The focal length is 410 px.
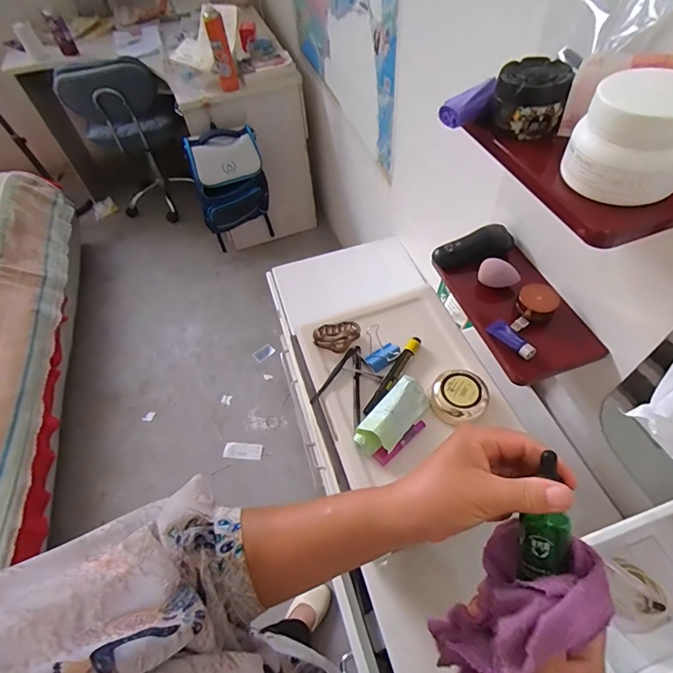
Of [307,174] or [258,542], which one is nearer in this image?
[258,542]

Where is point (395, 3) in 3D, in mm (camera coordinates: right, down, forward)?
(125, -699, 863)

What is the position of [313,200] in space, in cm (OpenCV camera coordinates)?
(-11.8, -69.9, 211.6)

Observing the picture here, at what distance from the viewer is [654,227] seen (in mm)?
341

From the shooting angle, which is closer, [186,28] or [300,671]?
[300,671]

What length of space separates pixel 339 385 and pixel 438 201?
0.845 metres

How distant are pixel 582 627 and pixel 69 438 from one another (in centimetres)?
182.3

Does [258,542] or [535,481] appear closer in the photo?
[535,481]

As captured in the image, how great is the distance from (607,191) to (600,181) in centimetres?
1.0

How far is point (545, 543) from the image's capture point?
0.888ft

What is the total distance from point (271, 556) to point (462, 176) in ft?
3.687

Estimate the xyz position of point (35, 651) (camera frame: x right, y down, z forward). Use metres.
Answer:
(-0.158, 0.165, 0.215)

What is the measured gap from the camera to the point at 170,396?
174.7cm

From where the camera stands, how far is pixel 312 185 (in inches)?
80.26

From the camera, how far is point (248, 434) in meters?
1.557

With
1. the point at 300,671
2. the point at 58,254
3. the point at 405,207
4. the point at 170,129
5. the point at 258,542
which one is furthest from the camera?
the point at 170,129

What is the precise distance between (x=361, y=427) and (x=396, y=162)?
35.29 inches

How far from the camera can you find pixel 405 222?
125.7 cm

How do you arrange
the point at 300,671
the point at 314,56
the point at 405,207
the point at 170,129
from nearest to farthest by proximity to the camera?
the point at 300,671
the point at 405,207
the point at 314,56
the point at 170,129

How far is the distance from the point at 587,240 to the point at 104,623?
17.56 inches

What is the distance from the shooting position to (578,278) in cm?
54.6

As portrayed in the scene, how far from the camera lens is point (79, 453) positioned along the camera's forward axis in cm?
156.9

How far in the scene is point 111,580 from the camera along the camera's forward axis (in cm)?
28.3
